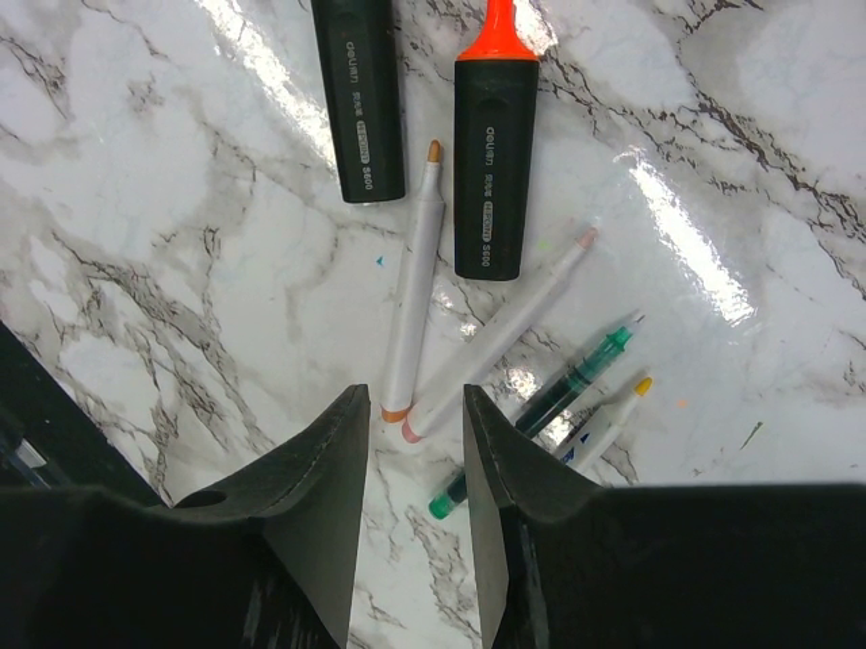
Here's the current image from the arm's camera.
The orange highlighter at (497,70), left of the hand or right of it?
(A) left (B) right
(B) right
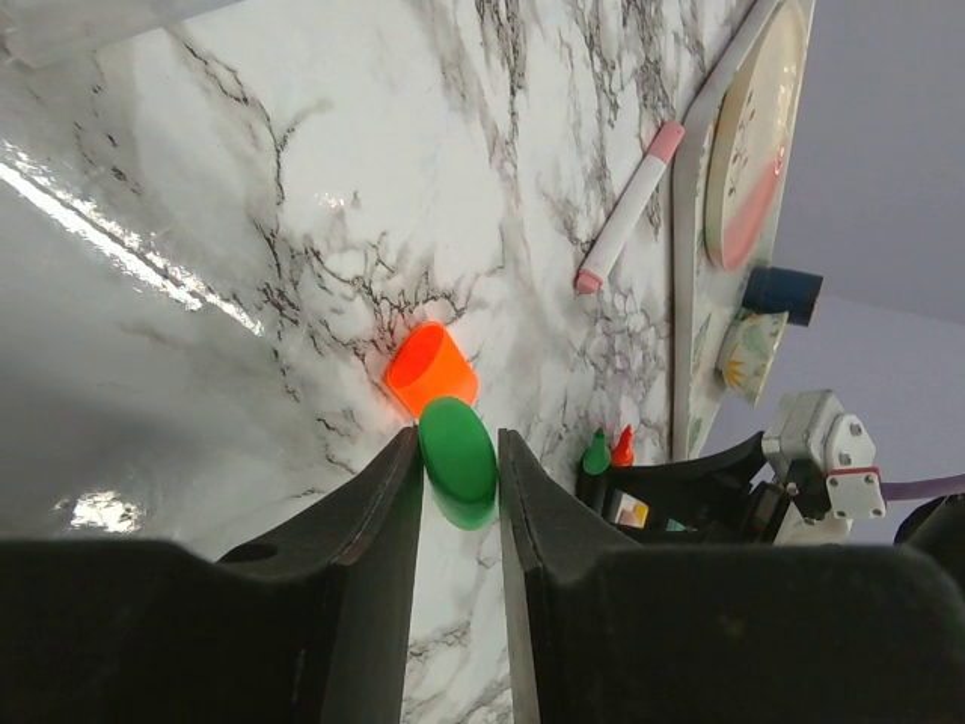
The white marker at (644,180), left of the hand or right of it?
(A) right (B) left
(A) right
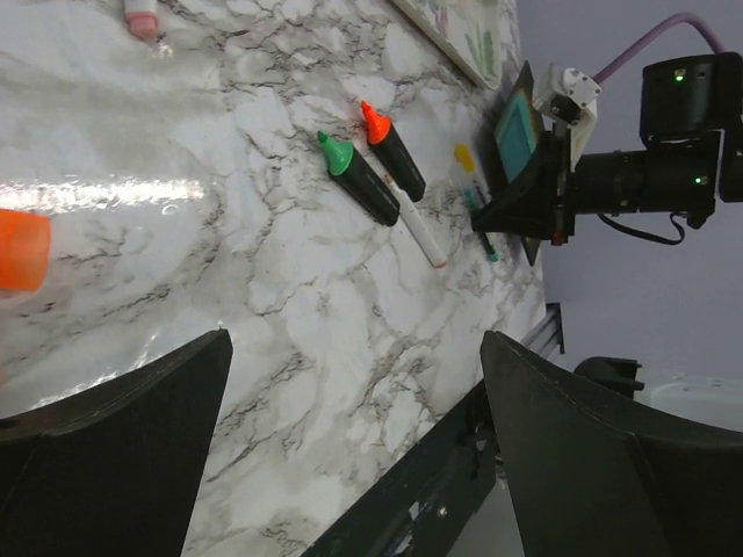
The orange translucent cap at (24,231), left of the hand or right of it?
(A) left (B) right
(A) left
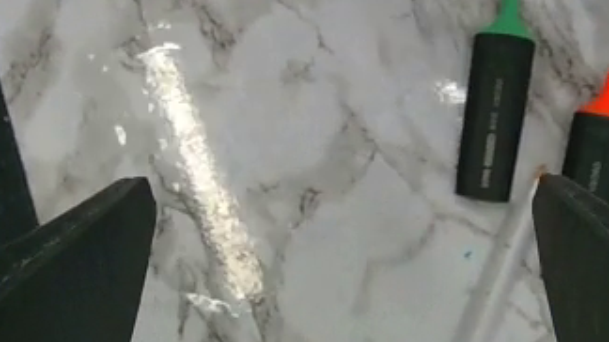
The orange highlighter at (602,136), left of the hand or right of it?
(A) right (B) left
(A) right
